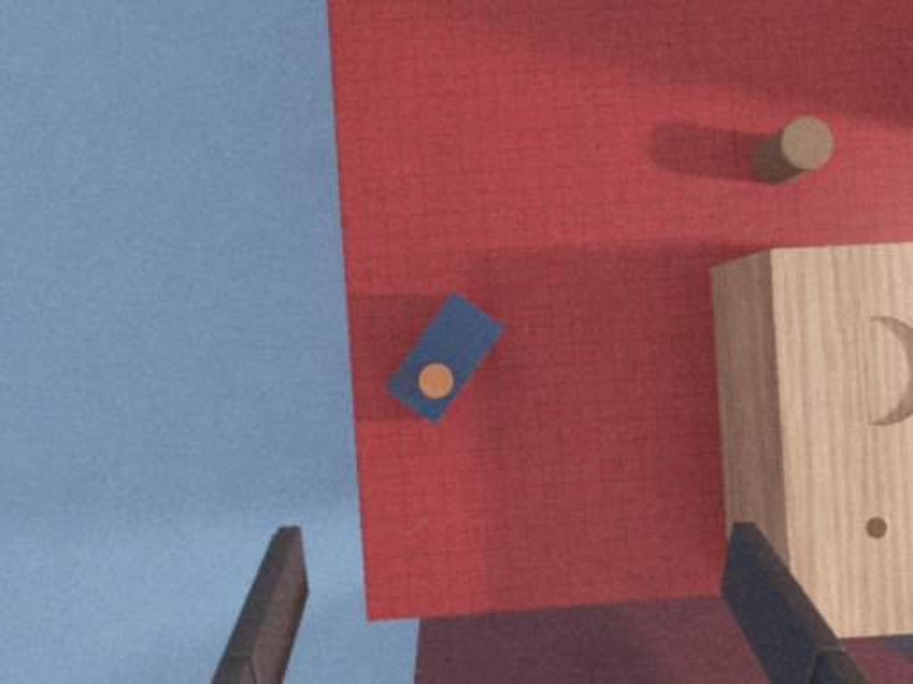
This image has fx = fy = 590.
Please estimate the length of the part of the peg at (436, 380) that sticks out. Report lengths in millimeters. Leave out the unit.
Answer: 16
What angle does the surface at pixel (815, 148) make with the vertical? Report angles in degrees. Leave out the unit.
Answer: 90
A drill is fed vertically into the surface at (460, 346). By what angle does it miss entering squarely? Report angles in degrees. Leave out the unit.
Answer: 0
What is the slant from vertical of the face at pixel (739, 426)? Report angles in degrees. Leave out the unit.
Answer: 0
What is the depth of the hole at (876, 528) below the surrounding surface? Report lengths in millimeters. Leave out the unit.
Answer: 7
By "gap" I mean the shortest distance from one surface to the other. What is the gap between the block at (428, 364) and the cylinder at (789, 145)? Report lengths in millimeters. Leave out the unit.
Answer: 182
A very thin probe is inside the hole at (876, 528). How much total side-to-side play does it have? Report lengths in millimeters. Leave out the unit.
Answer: 11
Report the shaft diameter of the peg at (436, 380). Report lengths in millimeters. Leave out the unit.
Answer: 17
